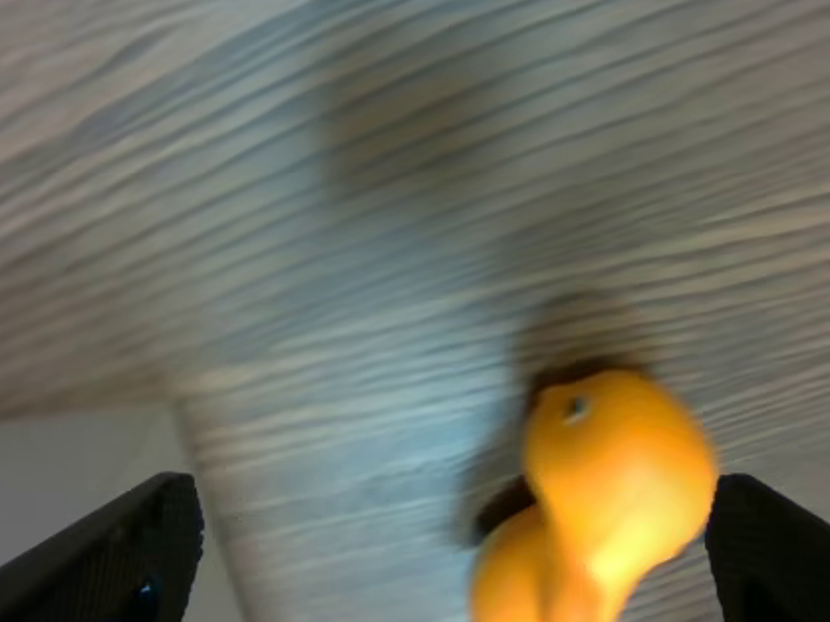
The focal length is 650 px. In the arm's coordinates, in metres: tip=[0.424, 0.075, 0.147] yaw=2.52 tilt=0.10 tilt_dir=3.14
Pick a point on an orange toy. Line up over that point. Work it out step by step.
Orange toy: at (618, 454)
Where the gripper would land: (411, 218)
Gap right in the image ~ 0.068 m
Gap up in the image ~ -0.067 m
Image right, in the arm's axes = (cos(yaw), sin(yaw)) = (cos(2.52), sin(2.52)) = (-0.813, 0.582)
Image up, in the arm's axes = (-sin(yaw), cos(yaw)) = (-0.582, -0.813)
Move = gap right * image right + gap up * image up = 0.068 * (-0.813, 0.582) + (-0.067) * (-0.582, -0.813) = (-0.016, 0.094) m
Goal = tip + move = (0.424, 0.075) + (-0.016, 0.094) = (0.408, 0.169) m
Distance to move = sqrt((-0.016)**2 + 0.094**2) = 0.095 m
Lined up before the move (within 0.02 m)? 0.095 >= 0.02, so no
